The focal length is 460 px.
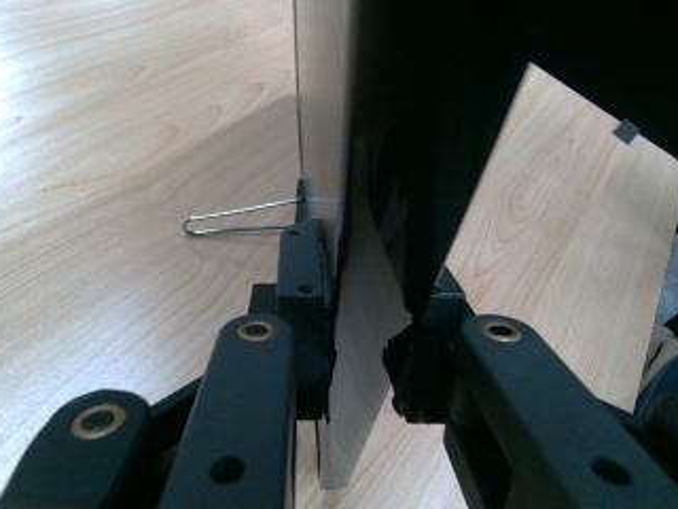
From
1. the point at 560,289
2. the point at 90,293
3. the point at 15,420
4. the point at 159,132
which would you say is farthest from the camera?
the point at 560,289

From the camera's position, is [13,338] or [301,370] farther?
[13,338]

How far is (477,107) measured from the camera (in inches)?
1.84

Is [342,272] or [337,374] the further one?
[337,374]

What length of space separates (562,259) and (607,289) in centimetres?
4.0

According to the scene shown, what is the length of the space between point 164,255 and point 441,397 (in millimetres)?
207

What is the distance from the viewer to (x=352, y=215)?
62mm

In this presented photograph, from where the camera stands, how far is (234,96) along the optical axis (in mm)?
351

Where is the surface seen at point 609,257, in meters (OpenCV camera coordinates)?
(0.220, 0.003, 0.393)

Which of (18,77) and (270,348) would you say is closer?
(270,348)

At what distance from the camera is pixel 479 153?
0.051 meters

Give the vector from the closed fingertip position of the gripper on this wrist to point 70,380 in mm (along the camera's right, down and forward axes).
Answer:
(-125, 56, 90)

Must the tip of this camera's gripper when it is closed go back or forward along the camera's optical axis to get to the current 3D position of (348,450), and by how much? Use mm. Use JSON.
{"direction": "forward", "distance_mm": 45}

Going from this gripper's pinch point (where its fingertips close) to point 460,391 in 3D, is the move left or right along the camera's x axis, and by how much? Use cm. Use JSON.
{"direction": "right", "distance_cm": 1.9}

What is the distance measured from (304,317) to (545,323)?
0.285 metres

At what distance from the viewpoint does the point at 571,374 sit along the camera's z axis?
6.8cm

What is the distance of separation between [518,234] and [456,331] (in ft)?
1.025

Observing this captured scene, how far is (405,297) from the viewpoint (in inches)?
2.81

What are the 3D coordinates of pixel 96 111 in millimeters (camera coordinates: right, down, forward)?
(-163, -96, 296)

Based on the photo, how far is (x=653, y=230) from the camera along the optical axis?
43.8 cm

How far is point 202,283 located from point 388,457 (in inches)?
5.31

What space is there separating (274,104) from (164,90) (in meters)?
0.084

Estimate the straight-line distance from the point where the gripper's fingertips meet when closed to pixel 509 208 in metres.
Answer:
0.307

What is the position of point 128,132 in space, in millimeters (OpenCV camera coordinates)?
(-140, -81, 295)

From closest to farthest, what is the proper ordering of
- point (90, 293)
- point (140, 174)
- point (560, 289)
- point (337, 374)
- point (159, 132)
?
point (337, 374) → point (90, 293) → point (140, 174) → point (159, 132) → point (560, 289)

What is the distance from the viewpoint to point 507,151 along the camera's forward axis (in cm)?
43.2

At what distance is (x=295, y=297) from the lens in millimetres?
85
